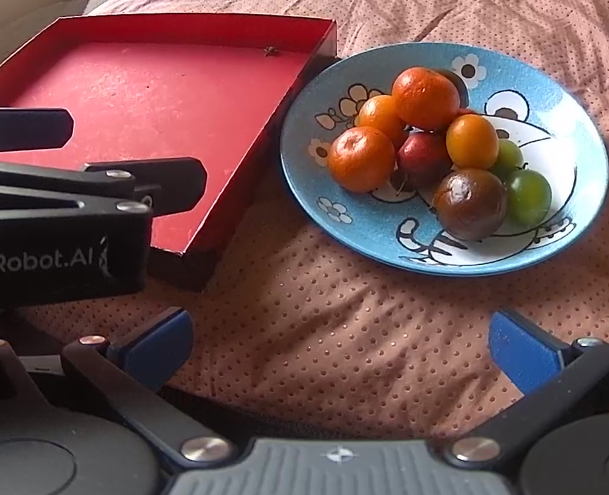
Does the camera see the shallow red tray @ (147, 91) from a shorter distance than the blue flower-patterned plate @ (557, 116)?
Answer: no
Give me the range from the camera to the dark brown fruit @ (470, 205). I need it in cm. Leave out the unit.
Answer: 22.0
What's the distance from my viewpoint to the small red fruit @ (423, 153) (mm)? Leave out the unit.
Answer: 250
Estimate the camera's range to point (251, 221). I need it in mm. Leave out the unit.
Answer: 259
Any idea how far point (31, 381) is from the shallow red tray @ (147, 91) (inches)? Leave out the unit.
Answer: 13.1
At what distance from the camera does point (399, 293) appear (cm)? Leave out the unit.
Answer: 22.0
